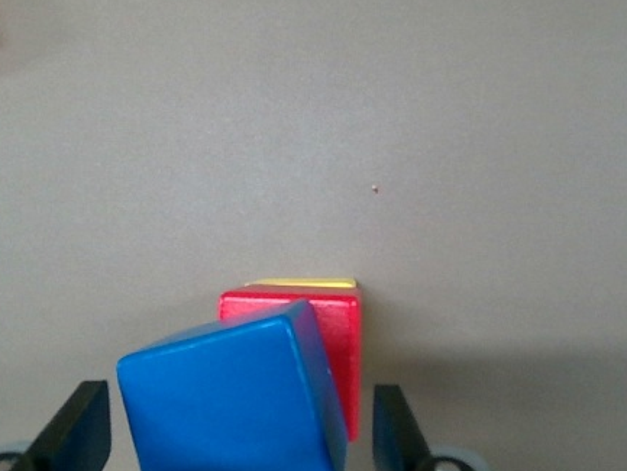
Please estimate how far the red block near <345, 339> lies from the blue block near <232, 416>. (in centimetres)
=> 5.9 cm
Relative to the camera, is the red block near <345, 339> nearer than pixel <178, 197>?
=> yes
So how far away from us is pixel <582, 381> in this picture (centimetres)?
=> 27.9 cm
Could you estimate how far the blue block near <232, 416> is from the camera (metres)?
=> 0.141 m
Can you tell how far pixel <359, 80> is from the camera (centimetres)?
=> 29.1 cm
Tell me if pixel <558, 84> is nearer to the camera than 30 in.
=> yes
